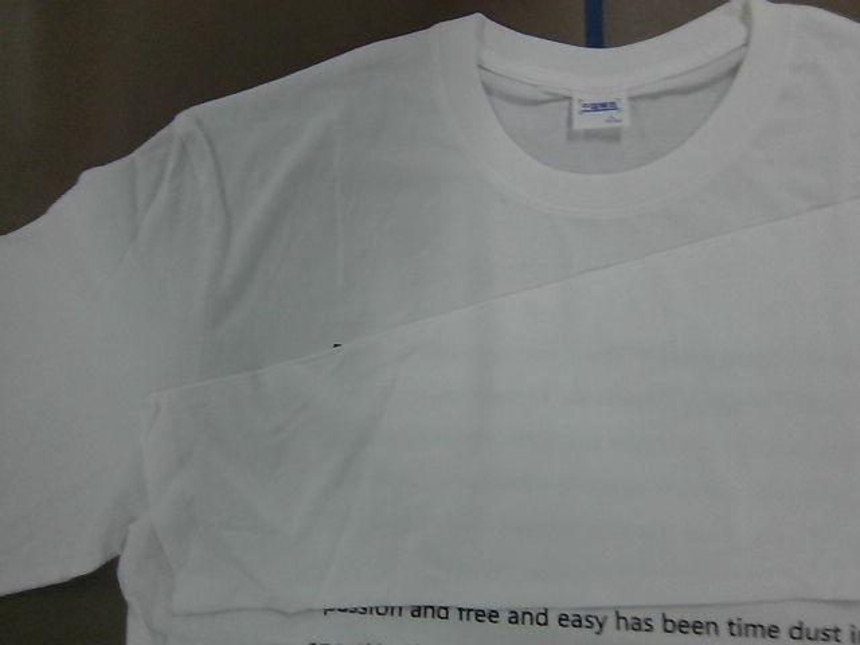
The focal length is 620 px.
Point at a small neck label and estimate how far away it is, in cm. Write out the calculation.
Location: (595, 110)
Edges: (572, 112), (628, 110)
Span in pixels = sqrt((628 - 572)**2 + (112 - 110)**2) = 56 px
True span ~ 3.1 cm
Depth = focal length * true span / span in pixels = 620 * 3.1 / 56 = 34.3 cm
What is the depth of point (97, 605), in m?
0.349
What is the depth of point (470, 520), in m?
0.329
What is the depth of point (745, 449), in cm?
31.7
